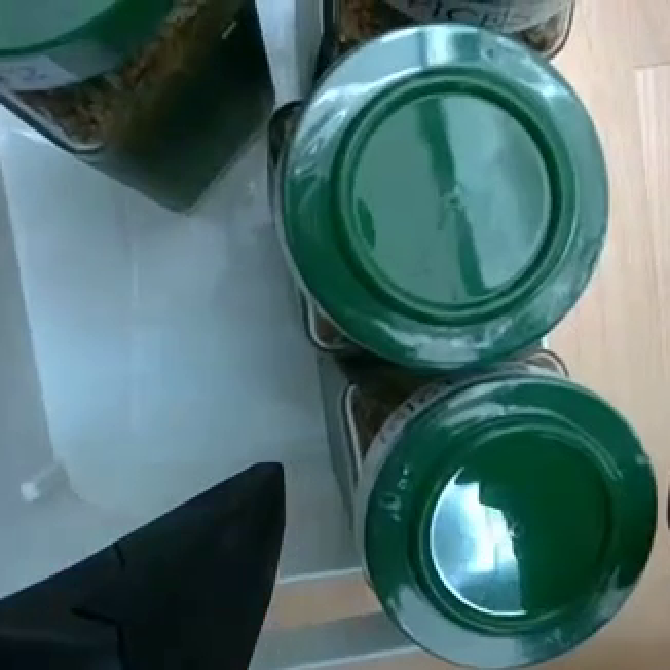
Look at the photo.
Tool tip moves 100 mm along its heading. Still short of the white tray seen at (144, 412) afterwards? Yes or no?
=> no
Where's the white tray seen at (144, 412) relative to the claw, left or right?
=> left
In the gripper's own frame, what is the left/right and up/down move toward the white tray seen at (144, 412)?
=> left 88 mm / down 21 mm
